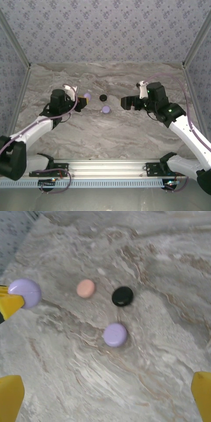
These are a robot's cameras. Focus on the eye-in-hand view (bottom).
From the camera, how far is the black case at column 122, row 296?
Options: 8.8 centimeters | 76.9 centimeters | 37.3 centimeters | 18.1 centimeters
37.3 centimeters
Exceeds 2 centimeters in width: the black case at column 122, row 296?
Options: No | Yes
Yes
